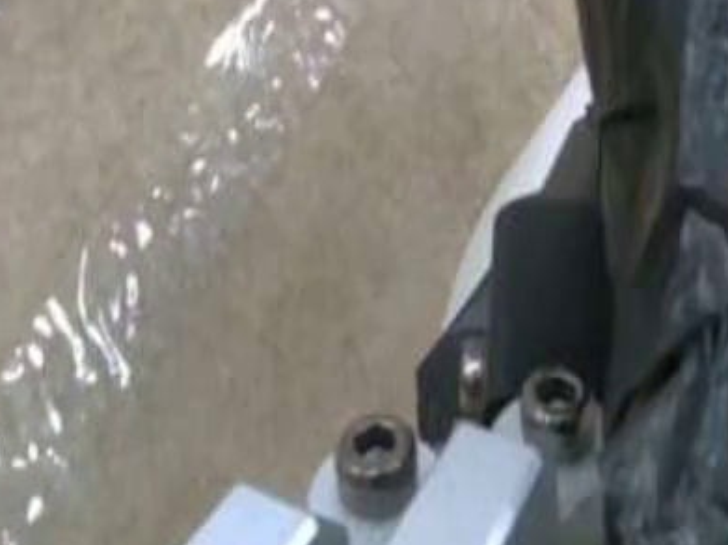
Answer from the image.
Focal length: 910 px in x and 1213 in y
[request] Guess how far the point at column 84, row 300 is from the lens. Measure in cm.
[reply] 42.0
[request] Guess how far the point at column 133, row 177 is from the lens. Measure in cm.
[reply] 43.5
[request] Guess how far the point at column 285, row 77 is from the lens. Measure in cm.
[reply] 45.5
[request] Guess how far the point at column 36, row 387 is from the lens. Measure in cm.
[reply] 40.8
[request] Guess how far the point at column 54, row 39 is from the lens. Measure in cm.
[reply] 44.5
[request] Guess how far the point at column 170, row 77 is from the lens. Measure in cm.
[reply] 44.8
